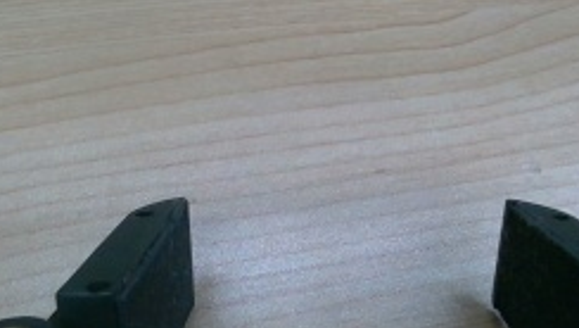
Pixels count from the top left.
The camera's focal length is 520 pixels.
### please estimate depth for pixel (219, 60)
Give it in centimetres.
14.3 centimetres.

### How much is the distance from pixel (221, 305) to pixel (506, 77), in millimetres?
98 millimetres.

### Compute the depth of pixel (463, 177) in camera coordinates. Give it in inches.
4.8 inches.

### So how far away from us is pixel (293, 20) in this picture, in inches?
6.0 inches.

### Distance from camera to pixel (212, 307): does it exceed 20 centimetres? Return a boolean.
False

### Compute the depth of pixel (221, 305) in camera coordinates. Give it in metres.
0.104 metres.

